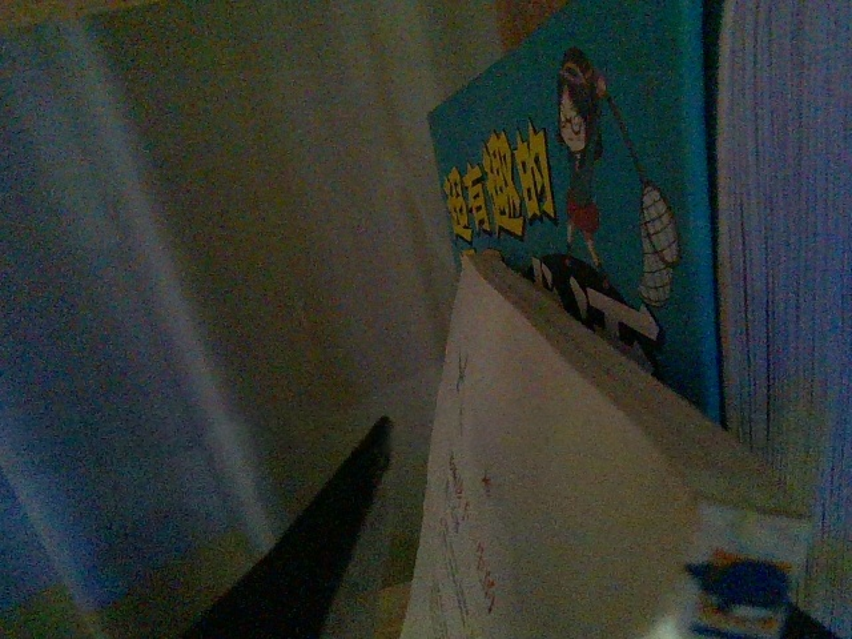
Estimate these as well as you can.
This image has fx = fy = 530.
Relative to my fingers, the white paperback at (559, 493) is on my right.
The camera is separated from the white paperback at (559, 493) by three inches.
